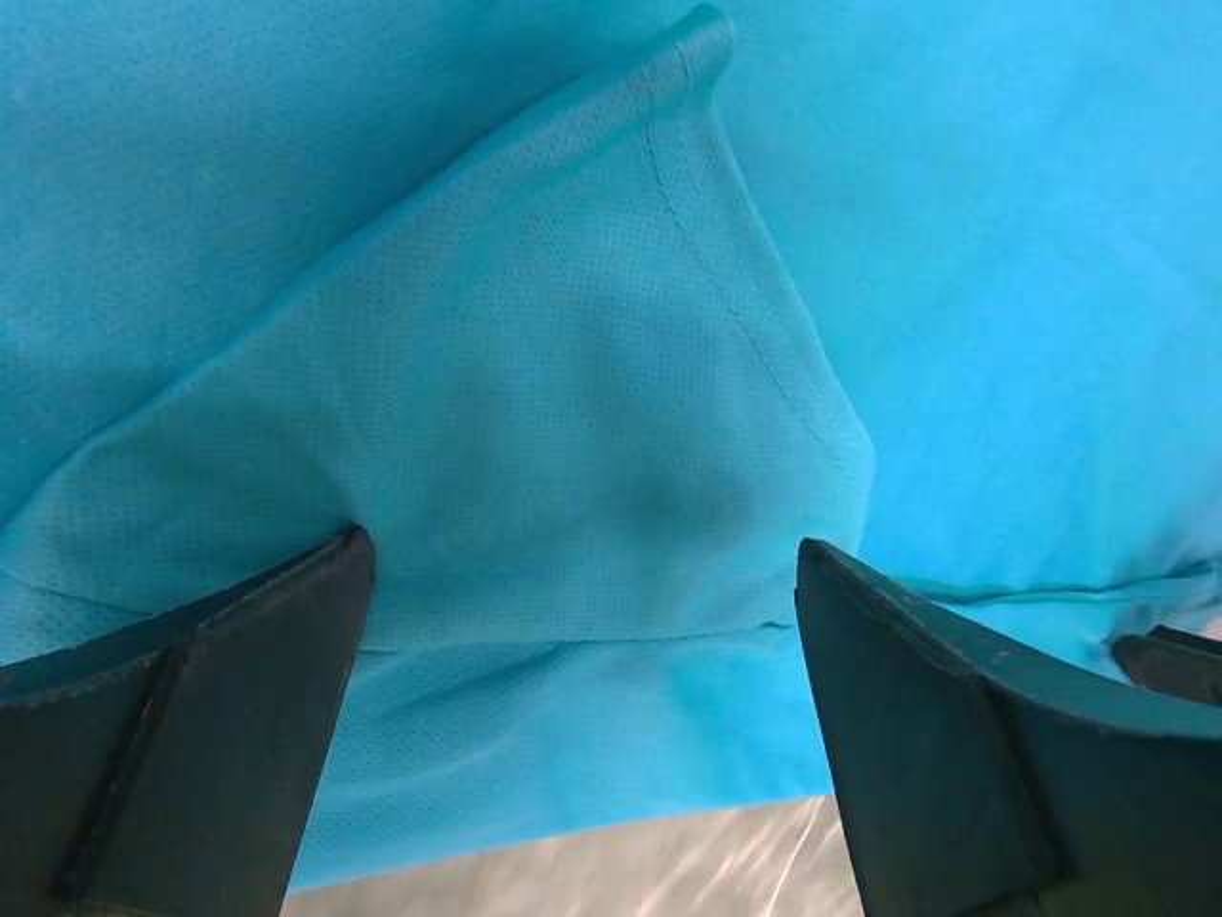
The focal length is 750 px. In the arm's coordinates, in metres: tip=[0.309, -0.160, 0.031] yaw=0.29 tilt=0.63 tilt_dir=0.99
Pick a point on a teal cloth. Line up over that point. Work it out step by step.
Teal cloth: at (440, 276)
Spot straight below the gripper: (545, 514)
Gap right in the picture ≈ -0.017 m
Gap up in the picture ≈ 0.053 m
Picture right, in the arm's axes = (cos(yaw), sin(yaw)) = (cos(0.29), sin(0.29)) = (0.958, 0.286)
Picture up, in the arm's axes = (-sin(yaw), cos(yaw)) = (-0.286, 0.958)
Move = gap right · picture right + gap up · picture up = -0.017 · (0.958, 0.286) + 0.053 · (-0.286, 0.958) = (-0.031, 0.046) m
Goal = tip + move = (0.309, -0.160) + (-0.031, 0.046) = (0.278, -0.114) m
Distance to move = √((-0.031)² + 0.046²) = 0.055 m
Lined up before moving (within 0.02 m)? 0.055 ≥ 0.02, so no
